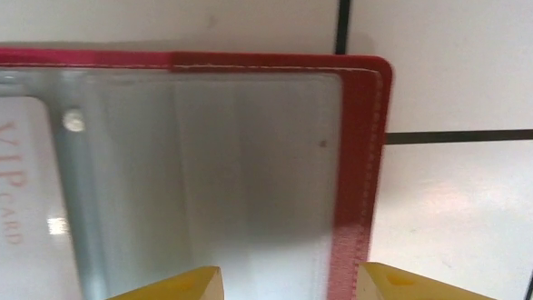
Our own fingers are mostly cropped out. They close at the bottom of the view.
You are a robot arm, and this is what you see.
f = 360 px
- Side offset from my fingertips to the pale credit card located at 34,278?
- Left: 67 mm.
